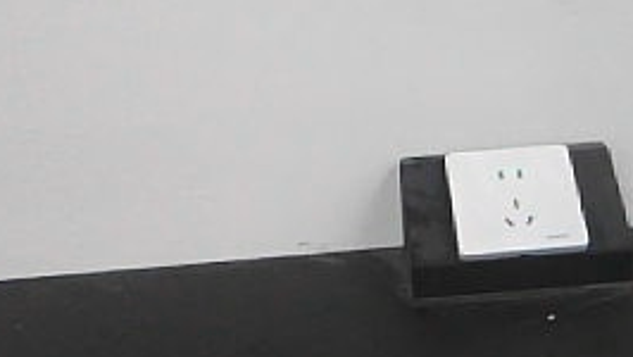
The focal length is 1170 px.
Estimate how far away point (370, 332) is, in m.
0.723
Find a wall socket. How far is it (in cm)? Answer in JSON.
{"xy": [517, 205], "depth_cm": 77.8}
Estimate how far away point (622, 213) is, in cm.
77.7
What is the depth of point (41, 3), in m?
0.765
